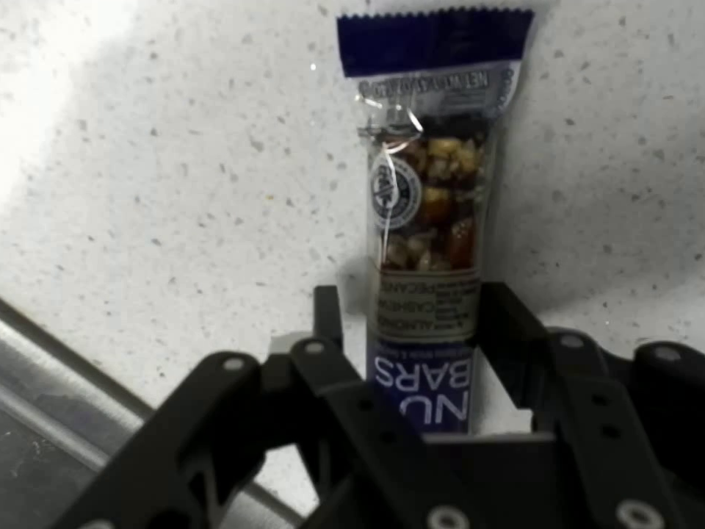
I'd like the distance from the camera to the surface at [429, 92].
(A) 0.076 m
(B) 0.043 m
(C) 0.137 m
C
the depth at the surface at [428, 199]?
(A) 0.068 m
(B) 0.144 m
B
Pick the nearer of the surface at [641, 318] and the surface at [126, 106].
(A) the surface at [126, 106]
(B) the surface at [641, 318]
A
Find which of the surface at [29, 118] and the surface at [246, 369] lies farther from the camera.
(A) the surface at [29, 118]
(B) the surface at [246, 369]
A
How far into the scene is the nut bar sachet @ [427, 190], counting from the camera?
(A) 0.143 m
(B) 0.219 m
A
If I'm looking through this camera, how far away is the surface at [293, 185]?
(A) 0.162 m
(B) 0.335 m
A
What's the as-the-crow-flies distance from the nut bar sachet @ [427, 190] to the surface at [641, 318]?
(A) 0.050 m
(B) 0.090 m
B
